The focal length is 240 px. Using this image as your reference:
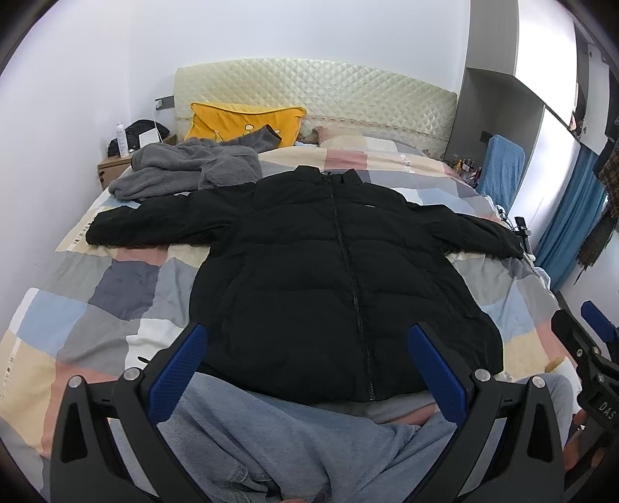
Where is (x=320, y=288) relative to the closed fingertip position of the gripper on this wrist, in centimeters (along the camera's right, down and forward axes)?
(2.1, 1.7, 23.7)

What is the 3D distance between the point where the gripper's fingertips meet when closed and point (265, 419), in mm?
158

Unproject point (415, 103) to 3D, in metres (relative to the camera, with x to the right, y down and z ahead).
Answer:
(0.646, -0.902, 1.105)

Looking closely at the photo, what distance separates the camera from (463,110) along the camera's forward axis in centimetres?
109.3

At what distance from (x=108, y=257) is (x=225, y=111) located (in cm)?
96.8

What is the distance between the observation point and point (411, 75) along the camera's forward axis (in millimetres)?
1045

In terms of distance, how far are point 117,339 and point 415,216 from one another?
2.582ft

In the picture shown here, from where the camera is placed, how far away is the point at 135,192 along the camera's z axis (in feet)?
2.16

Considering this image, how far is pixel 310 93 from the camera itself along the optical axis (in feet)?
3.61

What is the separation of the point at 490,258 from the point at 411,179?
471mm

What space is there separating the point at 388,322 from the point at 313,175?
519 millimetres

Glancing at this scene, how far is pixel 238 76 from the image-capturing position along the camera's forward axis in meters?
1.01

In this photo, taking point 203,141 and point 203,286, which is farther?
point 203,141

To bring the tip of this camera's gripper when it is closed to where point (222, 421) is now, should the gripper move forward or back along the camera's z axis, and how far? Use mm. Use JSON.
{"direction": "forward", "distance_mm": 48}

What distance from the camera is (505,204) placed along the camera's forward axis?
106.1 centimetres

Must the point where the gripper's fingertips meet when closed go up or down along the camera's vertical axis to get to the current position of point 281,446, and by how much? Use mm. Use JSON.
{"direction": "down", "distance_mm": 153}

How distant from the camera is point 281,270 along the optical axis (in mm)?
407

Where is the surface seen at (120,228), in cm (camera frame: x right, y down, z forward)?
(-47.6, -6.8, 47.2)

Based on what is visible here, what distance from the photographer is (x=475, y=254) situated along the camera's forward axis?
1.846 ft

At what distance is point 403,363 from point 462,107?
5.351 feet

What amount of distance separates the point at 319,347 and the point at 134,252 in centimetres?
50.8

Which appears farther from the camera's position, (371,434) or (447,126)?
(447,126)

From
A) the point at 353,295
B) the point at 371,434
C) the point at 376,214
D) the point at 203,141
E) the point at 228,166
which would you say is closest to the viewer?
the point at 371,434

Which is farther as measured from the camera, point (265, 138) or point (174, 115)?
point (174, 115)

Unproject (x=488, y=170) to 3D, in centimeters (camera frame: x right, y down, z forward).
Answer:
(97.0, -45.4, 94.5)

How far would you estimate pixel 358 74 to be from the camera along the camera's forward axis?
3.369 feet

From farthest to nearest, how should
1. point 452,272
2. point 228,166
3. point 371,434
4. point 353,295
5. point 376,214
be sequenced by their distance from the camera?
point 228,166
point 376,214
point 452,272
point 353,295
point 371,434
